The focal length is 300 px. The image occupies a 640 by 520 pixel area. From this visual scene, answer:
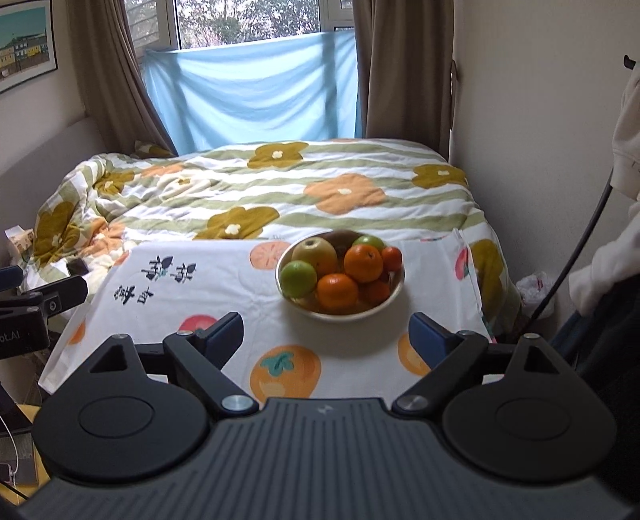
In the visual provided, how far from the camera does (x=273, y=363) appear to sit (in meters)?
0.373

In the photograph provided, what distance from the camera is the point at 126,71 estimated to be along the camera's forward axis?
1240 millimetres

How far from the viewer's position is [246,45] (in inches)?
53.55

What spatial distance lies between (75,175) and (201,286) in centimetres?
100.6

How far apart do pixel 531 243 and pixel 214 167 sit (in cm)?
135.7

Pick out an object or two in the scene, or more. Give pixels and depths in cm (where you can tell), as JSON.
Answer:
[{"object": "cream bowl", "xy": [340, 314], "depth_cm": 41.0}, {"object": "dark cable", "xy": [580, 248]}, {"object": "green apple", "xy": [298, 277], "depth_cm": 40.5}, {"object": "yellow apple", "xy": [316, 252], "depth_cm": 44.8}, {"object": "plastic bag", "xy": [536, 288], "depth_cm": 74.8}]

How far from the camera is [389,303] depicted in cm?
40.1

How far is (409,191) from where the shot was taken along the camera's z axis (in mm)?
1048

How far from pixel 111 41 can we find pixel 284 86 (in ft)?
3.752

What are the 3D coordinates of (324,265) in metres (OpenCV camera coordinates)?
(0.002, 0.028, 0.444)

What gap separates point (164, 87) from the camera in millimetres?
1466

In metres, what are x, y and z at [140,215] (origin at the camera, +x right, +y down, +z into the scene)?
(-0.758, -0.129, 1.067)

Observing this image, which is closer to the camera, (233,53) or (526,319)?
(526,319)

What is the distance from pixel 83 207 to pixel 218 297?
3.305ft

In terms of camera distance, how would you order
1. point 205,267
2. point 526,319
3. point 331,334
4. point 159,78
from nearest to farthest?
point 331,334 → point 205,267 → point 526,319 → point 159,78

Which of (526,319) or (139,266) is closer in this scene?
(139,266)

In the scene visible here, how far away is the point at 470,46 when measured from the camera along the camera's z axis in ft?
3.336

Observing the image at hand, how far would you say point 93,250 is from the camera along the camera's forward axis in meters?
0.897
